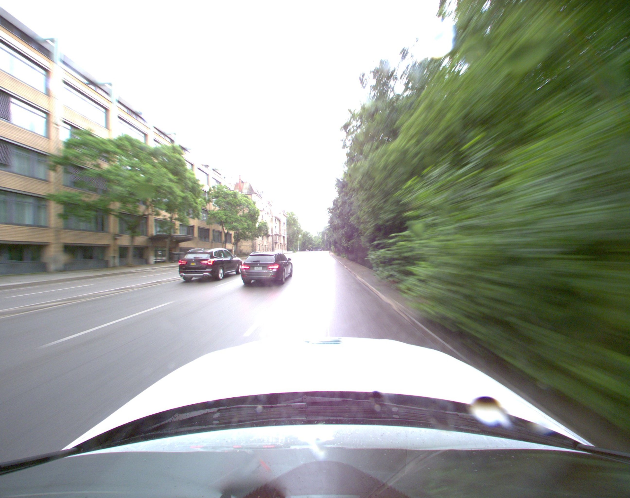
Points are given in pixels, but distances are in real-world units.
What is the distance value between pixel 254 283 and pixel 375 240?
5682mm

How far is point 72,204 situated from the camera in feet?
66.2

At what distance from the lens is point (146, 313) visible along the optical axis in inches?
223

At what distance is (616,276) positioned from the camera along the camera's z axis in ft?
5.91

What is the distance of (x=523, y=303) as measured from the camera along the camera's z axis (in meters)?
2.49

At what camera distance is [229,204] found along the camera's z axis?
53385 millimetres

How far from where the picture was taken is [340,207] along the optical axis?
20.5 metres

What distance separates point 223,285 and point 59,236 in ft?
79.4

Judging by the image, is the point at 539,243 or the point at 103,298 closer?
the point at 539,243

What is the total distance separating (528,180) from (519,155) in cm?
144

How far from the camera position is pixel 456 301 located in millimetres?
3132

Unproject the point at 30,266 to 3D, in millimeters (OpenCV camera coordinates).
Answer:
(-25312, 1631, 20655)

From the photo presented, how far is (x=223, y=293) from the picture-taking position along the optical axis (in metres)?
8.40

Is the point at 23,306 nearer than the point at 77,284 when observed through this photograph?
Yes

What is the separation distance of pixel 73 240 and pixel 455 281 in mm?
34025

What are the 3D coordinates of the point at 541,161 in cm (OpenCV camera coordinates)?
(263, -101, 280)

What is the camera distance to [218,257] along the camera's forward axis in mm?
12419

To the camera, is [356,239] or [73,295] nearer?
[73,295]

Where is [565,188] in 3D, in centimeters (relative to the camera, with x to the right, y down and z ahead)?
(259, -61, 248)

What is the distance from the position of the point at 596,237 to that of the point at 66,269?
1382 inches

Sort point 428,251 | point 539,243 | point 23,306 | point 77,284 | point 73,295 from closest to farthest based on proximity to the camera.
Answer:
point 539,243 < point 428,251 < point 23,306 < point 73,295 < point 77,284

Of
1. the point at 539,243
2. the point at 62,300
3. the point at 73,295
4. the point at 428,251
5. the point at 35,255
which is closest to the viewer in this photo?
the point at 539,243

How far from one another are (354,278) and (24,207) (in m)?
29.1
